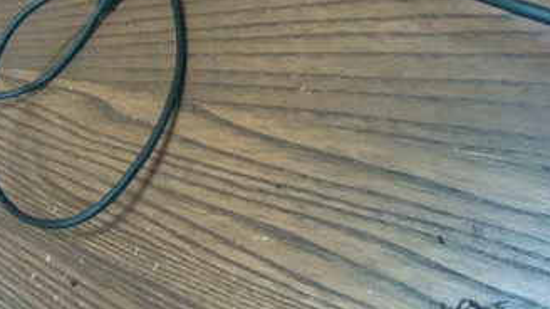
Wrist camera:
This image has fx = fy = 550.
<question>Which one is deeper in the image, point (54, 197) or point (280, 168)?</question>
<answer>point (54, 197)</answer>
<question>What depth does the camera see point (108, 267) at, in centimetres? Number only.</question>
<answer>22.0</answer>
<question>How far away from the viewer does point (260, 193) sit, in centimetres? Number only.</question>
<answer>19.7</answer>
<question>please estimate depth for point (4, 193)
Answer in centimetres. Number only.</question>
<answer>26.7</answer>
